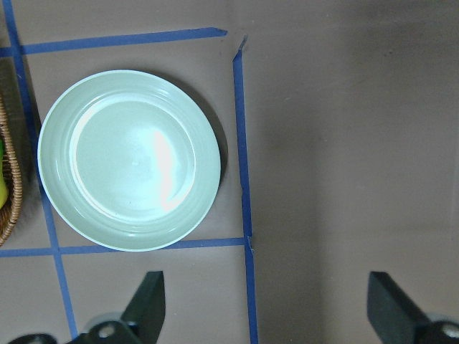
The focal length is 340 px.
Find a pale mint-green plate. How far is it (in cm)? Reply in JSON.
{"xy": [130, 157], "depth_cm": 38.2}
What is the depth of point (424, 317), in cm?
10.7
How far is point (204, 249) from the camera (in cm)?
41.3
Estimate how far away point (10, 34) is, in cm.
35.9
